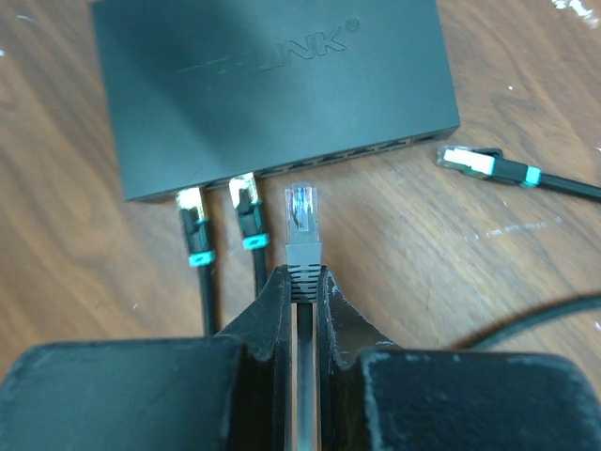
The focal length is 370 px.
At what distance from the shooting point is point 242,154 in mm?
168

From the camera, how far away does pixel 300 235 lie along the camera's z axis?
0.430ft

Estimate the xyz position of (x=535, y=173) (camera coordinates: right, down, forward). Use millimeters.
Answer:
(101, -26, 162)

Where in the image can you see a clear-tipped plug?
(302, 211)

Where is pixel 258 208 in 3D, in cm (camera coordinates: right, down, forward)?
(-2.4, -1.1, 17.9)

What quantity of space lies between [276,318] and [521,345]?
14.1cm

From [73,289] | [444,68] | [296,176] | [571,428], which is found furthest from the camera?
[73,289]

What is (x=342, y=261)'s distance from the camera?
0.187m

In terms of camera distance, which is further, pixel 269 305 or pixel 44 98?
pixel 44 98

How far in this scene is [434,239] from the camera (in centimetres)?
18.0

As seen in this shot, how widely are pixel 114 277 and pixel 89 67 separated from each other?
0.120 m

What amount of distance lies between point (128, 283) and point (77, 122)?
0.316 feet

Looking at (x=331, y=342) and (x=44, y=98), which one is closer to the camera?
(x=331, y=342)

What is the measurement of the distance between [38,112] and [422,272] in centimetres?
23.2

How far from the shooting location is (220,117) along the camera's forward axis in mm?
170

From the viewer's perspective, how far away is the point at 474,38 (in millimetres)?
176

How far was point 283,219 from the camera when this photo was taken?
0.191 metres

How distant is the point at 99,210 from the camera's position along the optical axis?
0.680ft
